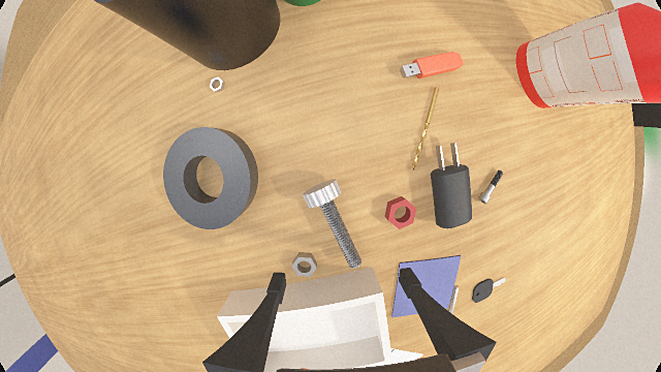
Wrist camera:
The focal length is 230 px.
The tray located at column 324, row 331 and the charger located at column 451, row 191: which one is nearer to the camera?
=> It looks like the charger is nearer.
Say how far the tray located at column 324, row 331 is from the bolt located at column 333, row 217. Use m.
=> Approximately 0.114 m.
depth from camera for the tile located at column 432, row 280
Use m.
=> 0.176 m, roughly.
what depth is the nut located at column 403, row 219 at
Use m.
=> The camera is 0.162 m from the nut located at column 403, row 219.
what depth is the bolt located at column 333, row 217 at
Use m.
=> Approximately 0.149 m.
